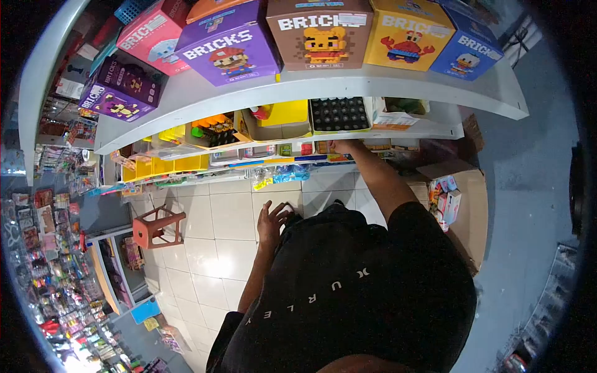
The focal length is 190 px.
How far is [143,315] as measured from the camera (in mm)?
1536

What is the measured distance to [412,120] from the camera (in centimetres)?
31.2

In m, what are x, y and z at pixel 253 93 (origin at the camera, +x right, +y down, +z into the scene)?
(-0.045, -0.111, 0.198)

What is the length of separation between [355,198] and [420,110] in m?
1.131

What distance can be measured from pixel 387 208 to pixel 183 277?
2106mm

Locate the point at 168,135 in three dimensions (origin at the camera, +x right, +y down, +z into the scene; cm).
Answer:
(-30.9, -13.6, 39.0)

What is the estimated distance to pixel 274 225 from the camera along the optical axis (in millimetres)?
602

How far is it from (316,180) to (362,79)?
1.216 m

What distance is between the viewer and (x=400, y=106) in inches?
10.66

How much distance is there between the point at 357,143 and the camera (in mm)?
527

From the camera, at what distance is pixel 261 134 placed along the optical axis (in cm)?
42.9

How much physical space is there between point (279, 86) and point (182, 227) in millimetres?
1876

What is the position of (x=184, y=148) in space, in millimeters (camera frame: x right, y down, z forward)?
(-285, -109, 438)

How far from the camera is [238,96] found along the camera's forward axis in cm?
20.0

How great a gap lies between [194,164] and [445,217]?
1285 mm

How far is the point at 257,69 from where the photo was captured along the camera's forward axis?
6.47 inches

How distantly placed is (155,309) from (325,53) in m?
3.014

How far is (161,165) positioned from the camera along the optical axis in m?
0.782
